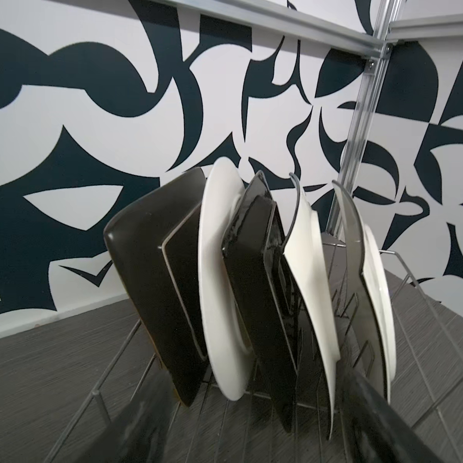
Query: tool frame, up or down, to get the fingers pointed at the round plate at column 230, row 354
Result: down
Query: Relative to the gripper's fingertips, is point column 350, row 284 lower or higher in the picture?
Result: higher
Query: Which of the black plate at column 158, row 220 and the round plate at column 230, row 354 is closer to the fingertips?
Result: round plate
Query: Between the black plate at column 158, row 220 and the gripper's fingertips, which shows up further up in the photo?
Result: the black plate at column 158, row 220
